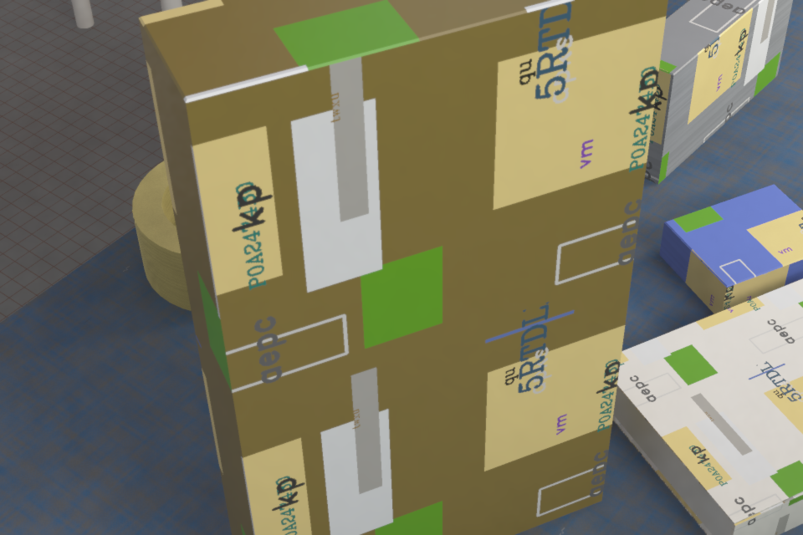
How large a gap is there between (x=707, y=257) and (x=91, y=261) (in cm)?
39.0

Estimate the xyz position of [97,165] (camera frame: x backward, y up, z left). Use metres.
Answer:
(-1.909, 0.146, 0.437)

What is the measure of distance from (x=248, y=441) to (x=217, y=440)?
0.243 ft

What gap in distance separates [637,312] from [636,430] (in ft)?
0.34

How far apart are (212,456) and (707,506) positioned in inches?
10.60

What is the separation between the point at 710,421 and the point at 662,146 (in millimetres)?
236

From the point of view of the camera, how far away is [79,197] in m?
1.86

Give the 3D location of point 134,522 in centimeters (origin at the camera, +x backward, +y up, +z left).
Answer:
(-70.7, -13.6, 14.2)

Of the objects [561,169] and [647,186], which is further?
[647,186]

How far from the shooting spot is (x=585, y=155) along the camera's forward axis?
0.54 meters

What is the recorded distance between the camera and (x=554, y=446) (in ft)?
2.16

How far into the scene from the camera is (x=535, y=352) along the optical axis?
604 mm

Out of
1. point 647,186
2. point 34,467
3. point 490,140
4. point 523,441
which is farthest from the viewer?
point 647,186

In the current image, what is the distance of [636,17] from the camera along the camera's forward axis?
0.50 metres

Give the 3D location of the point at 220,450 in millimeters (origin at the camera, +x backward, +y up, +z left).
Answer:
(-631, -87, 86)

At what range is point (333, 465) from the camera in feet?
1.95

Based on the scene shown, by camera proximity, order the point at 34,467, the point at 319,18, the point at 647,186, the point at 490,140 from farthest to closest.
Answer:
1. the point at 647,186
2. the point at 34,467
3. the point at 490,140
4. the point at 319,18

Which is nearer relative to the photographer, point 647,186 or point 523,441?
point 523,441

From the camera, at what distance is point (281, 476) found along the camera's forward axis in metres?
0.58

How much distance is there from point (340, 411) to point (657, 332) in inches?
11.51

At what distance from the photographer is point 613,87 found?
51.8 cm

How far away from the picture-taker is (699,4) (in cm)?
90.3

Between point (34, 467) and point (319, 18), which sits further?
point (34, 467)
